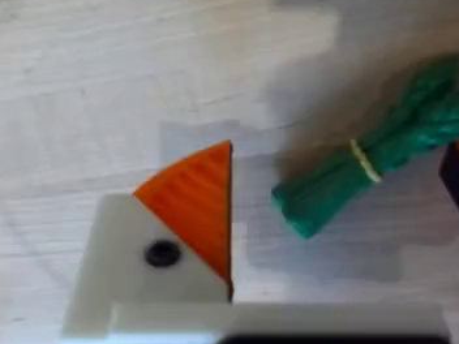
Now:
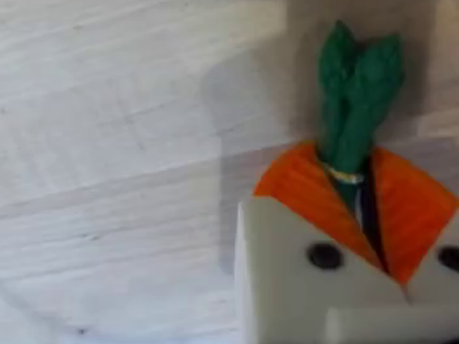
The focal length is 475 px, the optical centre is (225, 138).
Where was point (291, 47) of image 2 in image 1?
[356, 51]
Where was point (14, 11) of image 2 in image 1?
[104, 1]
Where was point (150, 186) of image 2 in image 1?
hidden
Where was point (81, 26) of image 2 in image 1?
[162, 19]
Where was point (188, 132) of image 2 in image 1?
[249, 125]
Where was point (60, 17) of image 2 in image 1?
[144, 9]
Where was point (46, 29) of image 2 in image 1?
[130, 19]
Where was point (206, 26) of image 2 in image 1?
[277, 26]
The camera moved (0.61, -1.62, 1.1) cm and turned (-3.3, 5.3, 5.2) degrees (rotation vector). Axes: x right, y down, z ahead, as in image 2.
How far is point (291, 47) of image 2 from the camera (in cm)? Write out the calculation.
Same point in image 1: (356, 51)
Lens distortion: small
With the camera's turn undone = (356, 51) rotated by (3.3, -5.3, -5.2) degrees = (302, 15)
Shift in y = 15 - 47 = -32 px
Pixels from centre = 15 - 138 = -123 px
Depth = (focal length * move down - pixels from centre * move ahead) / shift = (475 * (-1.62) - (-123) * 1.1) / (-32) = (-769.5 - (-135.3)) / (-32) = -634.2 / (-32) = 19.8 cm
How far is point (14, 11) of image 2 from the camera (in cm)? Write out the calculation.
Same point in image 1: (104, 1)
Lens distortion: small
With the camera's turn undone = (104, 1) rotated by (3.3, -5.3, -5.2) degrees = (39, -20)
Shift in y = -20 - 11 = -31 px
Pixels from centre = -20 - 138 = -158 px
Depth = (focal length * move down - pixels from centre * move ahead) / shift = (475 * (-1.62) - (-158) * 1.1) / (-31) = (-769.5 - (-173.8)) / (-31) = -595.7 / (-31) = 19.2 cm
